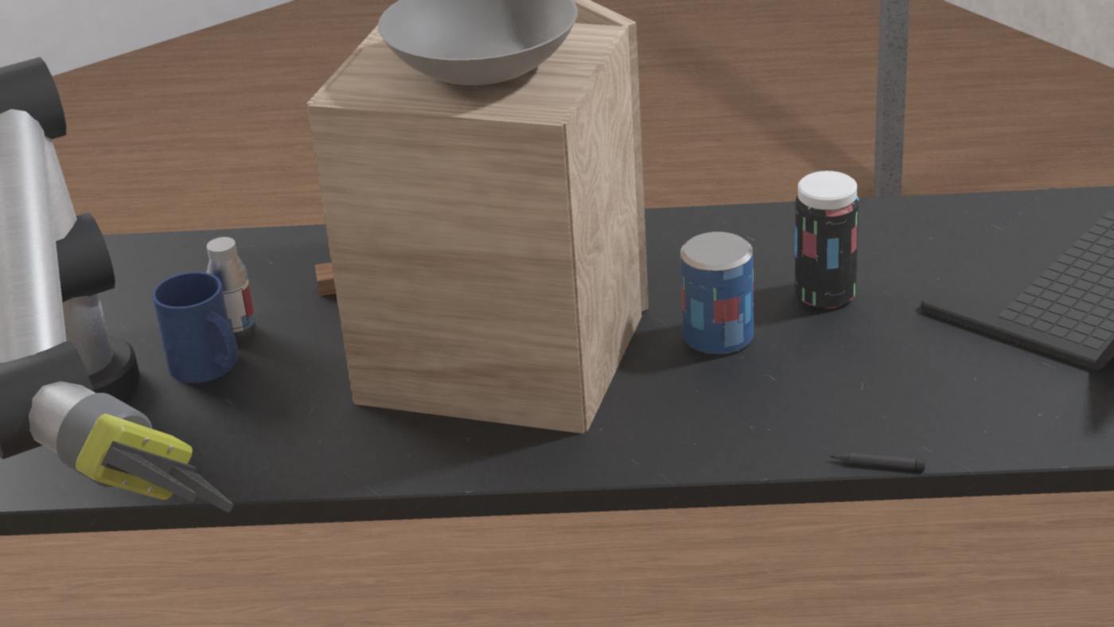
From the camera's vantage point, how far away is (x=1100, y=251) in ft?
6.481

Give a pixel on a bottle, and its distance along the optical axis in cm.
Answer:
(233, 287), 191.8 cm

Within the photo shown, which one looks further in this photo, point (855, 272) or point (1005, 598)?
point (1005, 598)

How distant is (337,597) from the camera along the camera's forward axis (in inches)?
118.11

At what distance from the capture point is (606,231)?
1769 millimetres

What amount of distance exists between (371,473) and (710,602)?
4.267ft

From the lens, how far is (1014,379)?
71.09 inches

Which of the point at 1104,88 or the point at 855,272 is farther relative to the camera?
the point at 1104,88

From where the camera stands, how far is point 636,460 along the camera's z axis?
173.5cm

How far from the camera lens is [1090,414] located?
68.91 inches

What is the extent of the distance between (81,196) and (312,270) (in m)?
2.352

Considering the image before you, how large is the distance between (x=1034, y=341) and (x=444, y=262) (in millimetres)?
613

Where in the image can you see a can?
(717, 293)

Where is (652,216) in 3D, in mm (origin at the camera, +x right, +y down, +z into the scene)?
(113, -114, 2128)

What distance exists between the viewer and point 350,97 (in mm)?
1670

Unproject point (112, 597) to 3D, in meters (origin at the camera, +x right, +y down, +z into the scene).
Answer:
(-0.749, 0.480, 3.037)

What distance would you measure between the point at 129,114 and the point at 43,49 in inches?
15.03

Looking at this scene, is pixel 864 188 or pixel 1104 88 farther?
pixel 1104 88

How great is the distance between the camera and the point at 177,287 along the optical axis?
1907 mm
